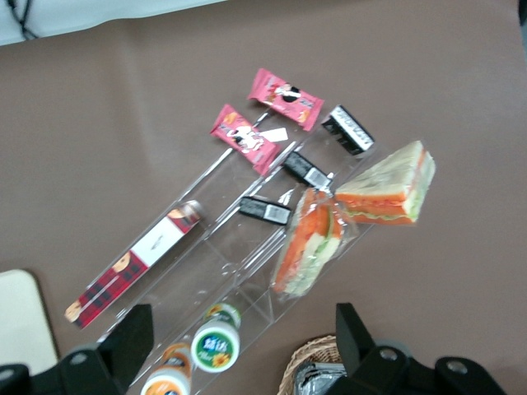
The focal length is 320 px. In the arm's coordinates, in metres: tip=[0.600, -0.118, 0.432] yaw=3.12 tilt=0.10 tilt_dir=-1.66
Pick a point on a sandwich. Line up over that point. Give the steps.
Sandwich: at (309, 240)
Where the gripper would land: (262, 221)
Error right in the image ~ 0.057 m
Error up in the image ~ -0.001 m
Image right, in the arm's axes = (cos(yaw), sin(yaw)) = (cos(3.12), sin(3.12)) = (-1.000, 0.022)
Image up, in the arm's axes = (-sin(yaw), cos(yaw)) = (-0.022, -1.000)
Move = error right * image right + error up * image up = 0.057 * (-1.000, 0.022) + (-0.001) * (-0.022, -1.000) = (-0.057, 0.002) m
Goal = tip + move = (0.600, -0.118) + (-0.057, 0.002) = (0.543, -0.116) m
Distance to move = sqrt((-0.057)**2 + 0.002**2) = 0.057 m
Lined up already (within 0.02 m)? 0.057 >= 0.02, so no
